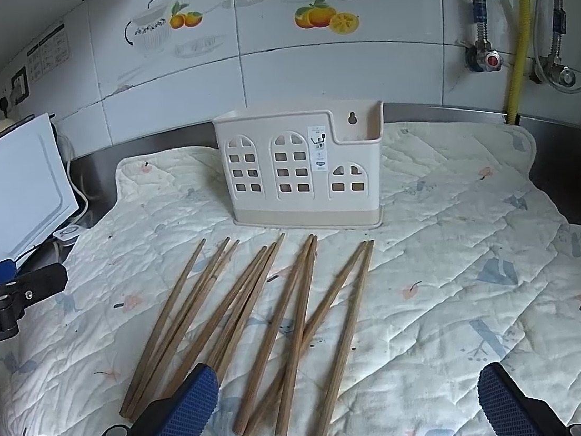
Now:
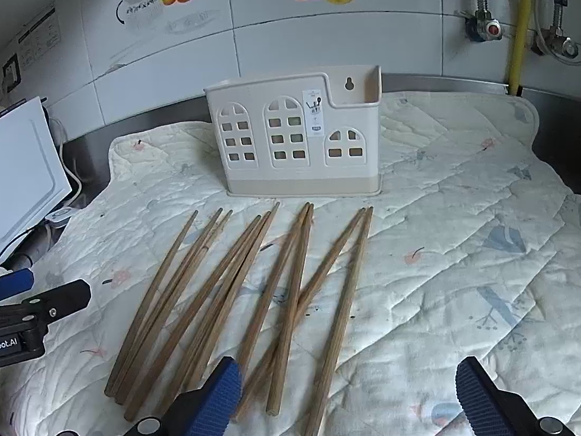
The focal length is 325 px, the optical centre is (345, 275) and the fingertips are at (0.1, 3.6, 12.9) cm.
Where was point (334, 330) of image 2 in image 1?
[337, 360]
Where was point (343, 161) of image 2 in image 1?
[346, 195]
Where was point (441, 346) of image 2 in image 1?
[434, 377]
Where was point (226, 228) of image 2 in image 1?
[233, 258]
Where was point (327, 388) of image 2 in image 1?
[330, 414]
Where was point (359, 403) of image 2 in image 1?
[359, 428]
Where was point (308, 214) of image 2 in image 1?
[312, 246]
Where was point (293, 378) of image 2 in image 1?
[299, 405]
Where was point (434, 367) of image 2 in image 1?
[427, 396]
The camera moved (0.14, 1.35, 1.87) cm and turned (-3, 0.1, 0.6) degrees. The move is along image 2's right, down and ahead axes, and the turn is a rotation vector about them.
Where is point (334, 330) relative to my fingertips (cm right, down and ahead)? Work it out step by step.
Same point in image 1: (337, 360)
Lens distortion: too large to triangulate
Estimated depth: about 21.7 cm
Right of the camera = (x - centre x) * depth / focal length = (334 - 345) * 21.7 / 325 = -0.7 cm
Down from the camera = (y - centre y) * depth / focal length = (330 - 275) * 21.7 / 325 = 3.7 cm
From the fingertips = (right, down, depth) - fingertips = (-0.7, 3.7, 21.7) - (0.1, 3.6, 12.9) = (-0.8, 0.1, 8.8) cm
If I closed now, would that point be between the fingertips? no
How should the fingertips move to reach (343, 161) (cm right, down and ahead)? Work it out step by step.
Same point in image 1: (346, 195)
Lens distortion: too large to triangulate
Estimated depth: about 33.5 cm
Right of the camera: about -0.2 cm
Down from the camera: about -12.3 cm
From the fingertips = (right, down, depth) - fingertips = (-0.2, -12.3, 33.5) - (0.1, 3.6, 12.9) = (-0.3, -15.9, 20.6) cm
If I closed now, would that point be between the fingertips? no
